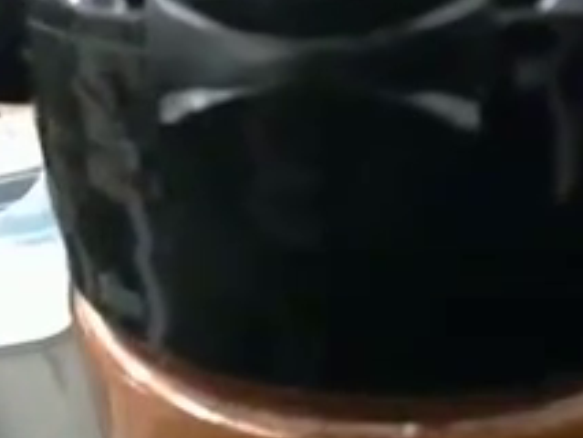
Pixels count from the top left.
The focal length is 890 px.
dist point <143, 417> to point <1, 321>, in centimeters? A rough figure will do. about 46 centimeters
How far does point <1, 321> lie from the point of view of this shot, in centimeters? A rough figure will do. about 49 centimeters
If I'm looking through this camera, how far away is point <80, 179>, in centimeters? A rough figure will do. about 5 centimeters
